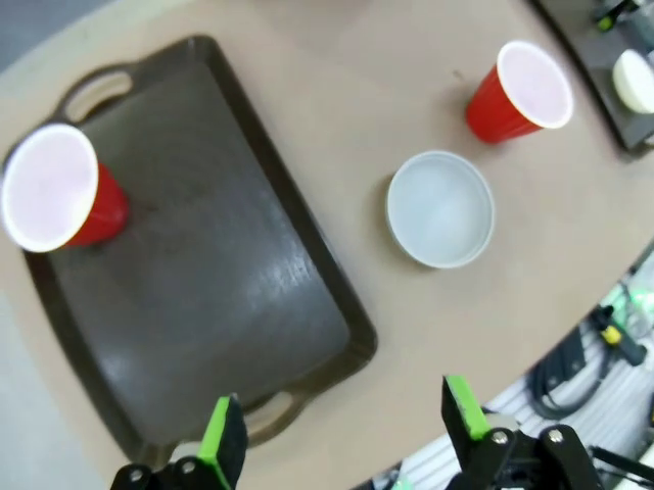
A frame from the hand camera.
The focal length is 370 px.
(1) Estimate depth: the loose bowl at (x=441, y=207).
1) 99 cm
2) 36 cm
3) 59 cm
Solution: 2
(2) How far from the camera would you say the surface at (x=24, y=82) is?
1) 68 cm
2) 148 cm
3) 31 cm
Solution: 3
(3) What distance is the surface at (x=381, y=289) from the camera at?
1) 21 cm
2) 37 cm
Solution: 2
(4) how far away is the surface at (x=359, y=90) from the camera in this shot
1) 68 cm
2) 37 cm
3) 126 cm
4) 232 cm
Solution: 2
